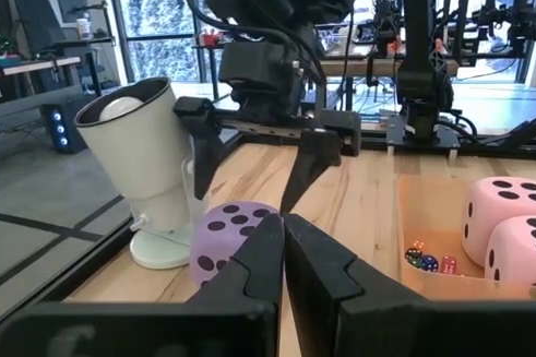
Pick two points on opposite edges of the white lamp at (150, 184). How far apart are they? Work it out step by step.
Real size ≈ 20.9 cm
Opposite edges: (118, 90), (179, 265)
Size in the image = √((179 - 118)² + (265 - 90)²) = 185 px
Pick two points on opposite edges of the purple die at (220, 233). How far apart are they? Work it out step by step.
Real size ≈ 8.6 cm
Opposite edges: (190, 264), (251, 202)
Size in the image = √((251 - 190)² + (264 - 202)²) = 87 px
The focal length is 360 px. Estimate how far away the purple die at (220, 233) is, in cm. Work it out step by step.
Distance = focal length · real size / size in the image = 360 · 8.6 / 87 = 35.6 cm
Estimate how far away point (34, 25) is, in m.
3.451
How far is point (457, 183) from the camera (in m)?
0.416
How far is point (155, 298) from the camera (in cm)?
36.1
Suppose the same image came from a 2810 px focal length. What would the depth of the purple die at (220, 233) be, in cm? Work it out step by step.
Distance = focal length · real size / size in the image = 2810 · 8.6 / 87 = 277.8 cm
